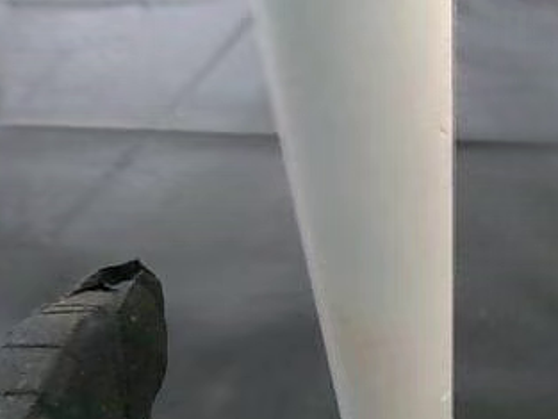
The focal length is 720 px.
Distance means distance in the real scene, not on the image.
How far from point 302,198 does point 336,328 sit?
33 mm

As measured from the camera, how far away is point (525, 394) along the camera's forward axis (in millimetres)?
218

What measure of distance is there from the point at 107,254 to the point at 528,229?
0.179 metres

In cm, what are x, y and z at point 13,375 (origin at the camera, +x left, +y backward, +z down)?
(2.7, -7.6, 1.7)

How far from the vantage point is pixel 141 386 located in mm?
97

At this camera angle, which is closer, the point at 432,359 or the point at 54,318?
the point at 54,318

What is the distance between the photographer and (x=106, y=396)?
0.277ft

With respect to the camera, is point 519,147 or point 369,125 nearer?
point 369,125

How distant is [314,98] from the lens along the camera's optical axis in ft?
0.394

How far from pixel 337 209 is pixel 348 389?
5.2 cm

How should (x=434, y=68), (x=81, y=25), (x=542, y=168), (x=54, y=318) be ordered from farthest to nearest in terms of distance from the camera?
1. (x=81, y=25)
2. (x=542, y=168)
3. (x=434, y=68)
4. (x=54, y=318)

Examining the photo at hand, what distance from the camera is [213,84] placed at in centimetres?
44.5

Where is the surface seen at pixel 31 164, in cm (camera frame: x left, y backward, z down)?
(13.0, -39.9, -2.4)

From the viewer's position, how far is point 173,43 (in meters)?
0.512

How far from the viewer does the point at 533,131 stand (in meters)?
0.345

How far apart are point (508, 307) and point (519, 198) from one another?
0.231 feet

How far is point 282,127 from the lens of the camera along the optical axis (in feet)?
0.430

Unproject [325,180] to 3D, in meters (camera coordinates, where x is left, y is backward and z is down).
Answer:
(-0.009, -0.130, -0.005)

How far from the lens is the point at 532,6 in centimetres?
46.9

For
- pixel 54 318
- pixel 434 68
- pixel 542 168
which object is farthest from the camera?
pixel 542 168

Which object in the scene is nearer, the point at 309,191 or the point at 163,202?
the point at 309,191

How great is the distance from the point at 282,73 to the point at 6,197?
28.8cm

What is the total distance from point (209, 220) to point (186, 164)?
0.176 feet
